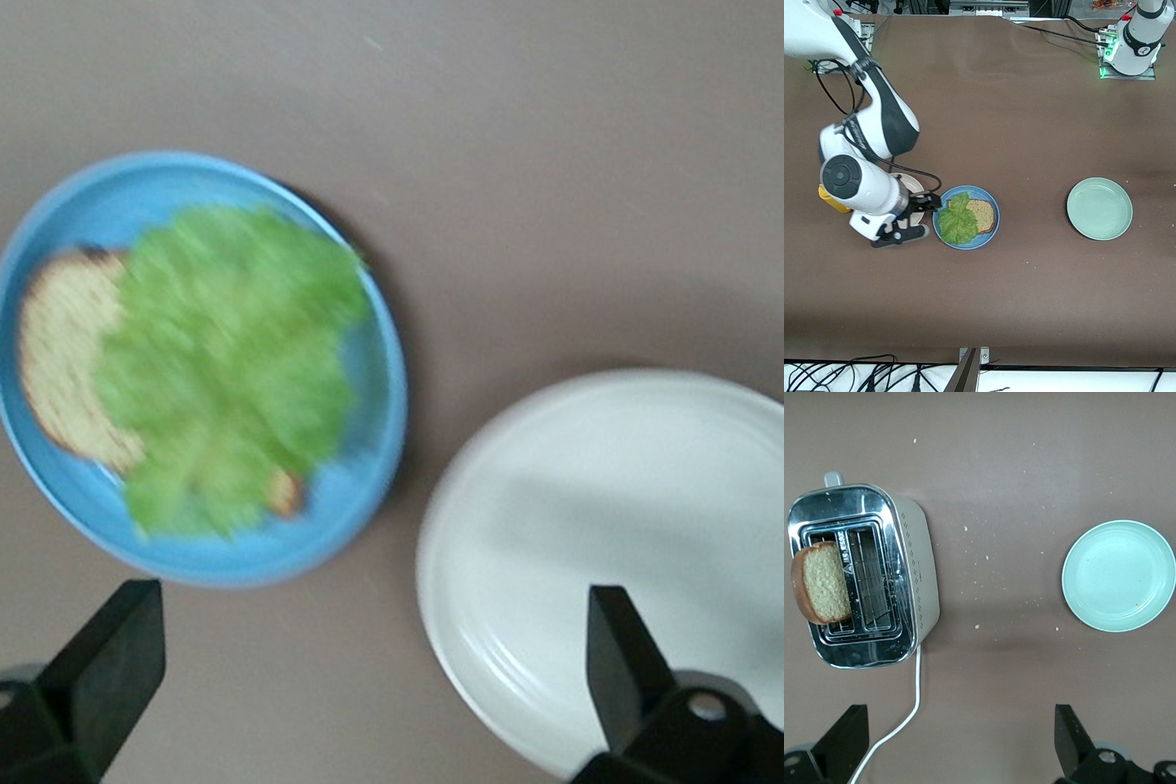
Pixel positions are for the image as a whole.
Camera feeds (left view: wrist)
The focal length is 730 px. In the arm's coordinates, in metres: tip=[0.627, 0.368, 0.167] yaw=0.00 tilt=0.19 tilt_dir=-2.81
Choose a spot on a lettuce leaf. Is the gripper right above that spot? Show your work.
Lettuce leaf: at (229, 361)
Where the gripper would land: (469, 405)
Offset right in the picture ≈ -0.096 m
Offset up in the picture ≈ 0.026 m
Picture right, in the arm's axes = (cos(yaw), sin(yaw)) = (cos(0.00), sin(0.00)) = (1.000, 0.000)
Picture up, in the arm's axes = (-sin(yaw), cos(yaw)) = (0.000, 1.000)
Move = offset right · picture right + offset up · picture up = -0.096 · (1.000, 0.000) + 0.026 · (0.000, 1.000) = (-0.096, 0.026) m
New position = tip + move = (0.627, 0.368) + (-0.096, 0.026) = (0.531, 0.394) m
Distance to move = √((-0.096)² + 0.026²) = 0.099 m
Lined up (within 0.02 m)? 0.099 ≥ 0.02, so no
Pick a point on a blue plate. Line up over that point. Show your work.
Blue plate: at (100, 496)
Where the gripper would land: (469, 405)
Offset right in the picture ≈ -0.177 m
Offset up in the picture ≈ -0.047 m
Picture right, in the arm's axes = (cos(yaw), sin(yaw)) = (cos(0.00), sin(0.00)) = (1.000, 0.000)
Picture up, in the arm's axes = (-sin(yaw), cos(yaw)) = (0.000, 1.000)
Move = offset right · picture right + offset up · picture up = -0.177 · (1.000, 0.000) + (-0.047) · (0.000, 1.000) = (-0.177, -0.047) m
New position = tip + move = (0.627, 0.368) + (-0.177, -0.047) = (0.450, 0.321) m
Distance to move = √((-0.177)² + (-0.047)²) = 0.183 m
Lined up already (within 0.02 m)? 0.183 ≥ 0.02, so no
